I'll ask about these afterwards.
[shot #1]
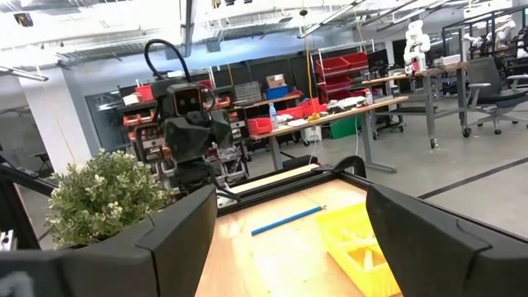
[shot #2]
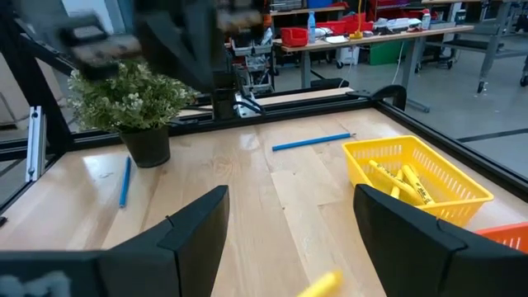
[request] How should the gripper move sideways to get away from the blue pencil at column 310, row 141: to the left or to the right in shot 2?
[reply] left
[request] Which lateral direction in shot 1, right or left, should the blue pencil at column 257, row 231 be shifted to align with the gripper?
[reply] right
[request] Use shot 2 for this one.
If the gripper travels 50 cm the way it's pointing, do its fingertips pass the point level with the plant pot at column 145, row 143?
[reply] yep
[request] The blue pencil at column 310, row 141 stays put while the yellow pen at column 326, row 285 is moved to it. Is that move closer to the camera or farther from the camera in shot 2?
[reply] farther
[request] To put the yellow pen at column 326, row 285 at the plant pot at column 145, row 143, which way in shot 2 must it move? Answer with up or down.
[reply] up
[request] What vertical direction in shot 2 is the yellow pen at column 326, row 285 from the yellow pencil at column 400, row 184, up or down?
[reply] down
